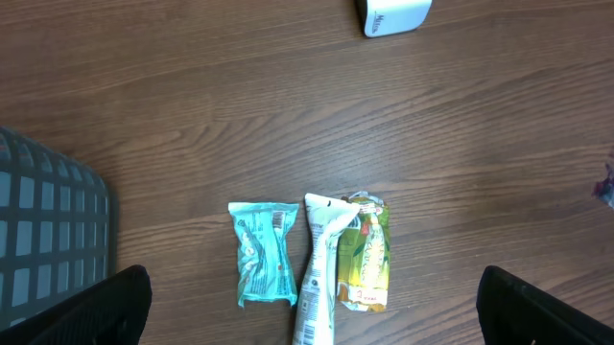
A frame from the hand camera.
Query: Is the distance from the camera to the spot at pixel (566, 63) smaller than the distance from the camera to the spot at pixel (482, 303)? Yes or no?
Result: No.
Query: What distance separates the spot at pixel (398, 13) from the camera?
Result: 418 millimetres.
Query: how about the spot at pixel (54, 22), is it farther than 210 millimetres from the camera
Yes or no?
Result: Yes.
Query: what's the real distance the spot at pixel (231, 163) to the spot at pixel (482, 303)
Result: 373 millimetres.
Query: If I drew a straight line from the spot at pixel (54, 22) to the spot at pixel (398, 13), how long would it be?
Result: 498 millimetres.
